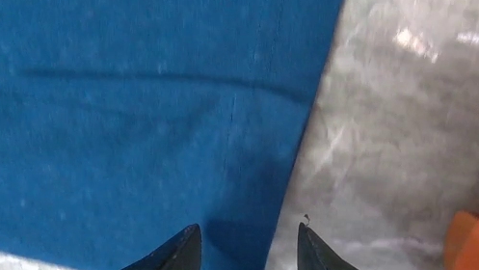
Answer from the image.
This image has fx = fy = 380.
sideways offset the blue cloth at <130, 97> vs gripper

left: 1.7 in

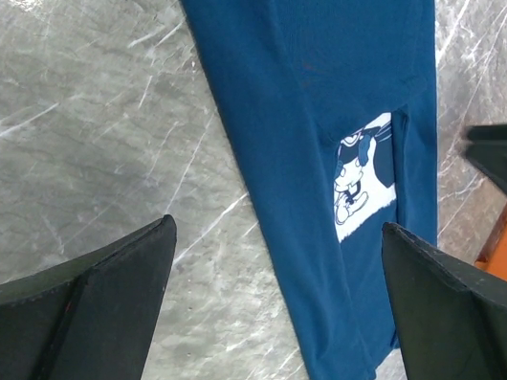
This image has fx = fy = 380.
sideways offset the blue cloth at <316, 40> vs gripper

right: 0.8 in

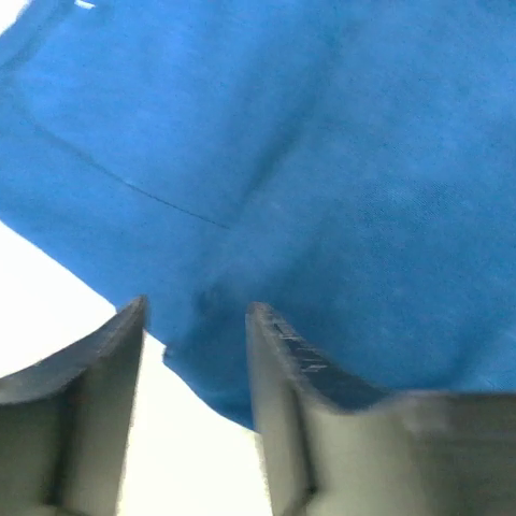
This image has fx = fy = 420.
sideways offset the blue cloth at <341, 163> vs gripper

right: 2.4 in

